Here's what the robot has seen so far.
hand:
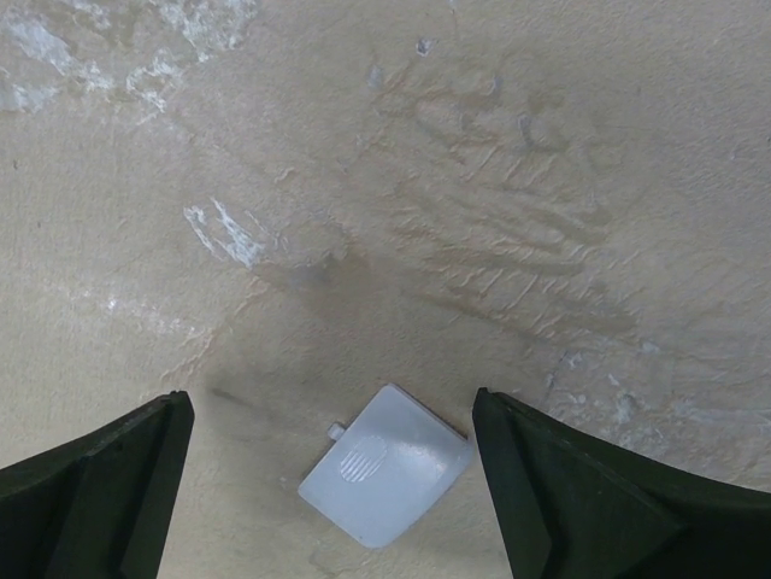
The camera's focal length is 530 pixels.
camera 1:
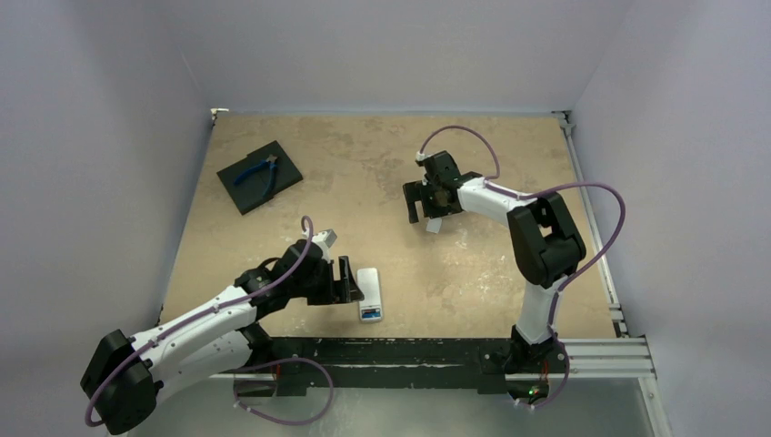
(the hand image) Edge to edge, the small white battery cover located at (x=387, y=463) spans 4.1cm.
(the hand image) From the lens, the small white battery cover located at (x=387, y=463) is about 16.4cm away.
